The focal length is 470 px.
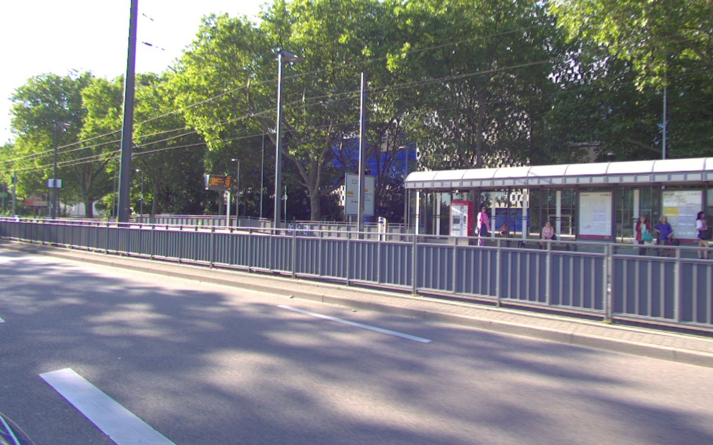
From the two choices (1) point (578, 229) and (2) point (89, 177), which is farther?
(2) point (89, 177)

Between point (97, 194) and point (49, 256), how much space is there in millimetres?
64749

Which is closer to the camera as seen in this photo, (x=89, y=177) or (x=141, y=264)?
(x=141, y=264)

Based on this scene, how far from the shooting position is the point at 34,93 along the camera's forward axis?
220ft

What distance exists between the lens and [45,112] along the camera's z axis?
214 feet

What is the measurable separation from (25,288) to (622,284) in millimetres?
10583

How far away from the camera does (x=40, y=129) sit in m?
64.7

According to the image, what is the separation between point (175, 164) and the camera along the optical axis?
5272cm

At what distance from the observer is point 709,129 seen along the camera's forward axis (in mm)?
22963

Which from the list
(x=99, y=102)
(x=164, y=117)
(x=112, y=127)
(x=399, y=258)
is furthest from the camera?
(x=99, y=102)

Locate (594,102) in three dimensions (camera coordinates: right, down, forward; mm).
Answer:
(12642, -6153, 23844)

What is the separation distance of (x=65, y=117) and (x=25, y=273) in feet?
202

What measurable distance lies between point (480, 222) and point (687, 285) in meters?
13.7

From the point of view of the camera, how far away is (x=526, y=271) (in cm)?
623

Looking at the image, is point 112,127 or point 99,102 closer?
point 112,127

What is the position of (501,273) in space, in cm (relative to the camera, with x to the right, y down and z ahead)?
(201, 69, 637)

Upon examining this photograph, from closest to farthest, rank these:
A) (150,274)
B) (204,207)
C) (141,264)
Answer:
(150,274), (141,264), (204,207)

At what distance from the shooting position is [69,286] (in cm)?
994

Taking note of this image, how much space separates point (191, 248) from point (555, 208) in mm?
13472

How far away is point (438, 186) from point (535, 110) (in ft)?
67.5

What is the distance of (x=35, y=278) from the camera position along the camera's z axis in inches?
435

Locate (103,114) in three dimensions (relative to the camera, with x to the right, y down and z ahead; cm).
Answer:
(-3081, -1282, 5827)

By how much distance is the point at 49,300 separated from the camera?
326 inches
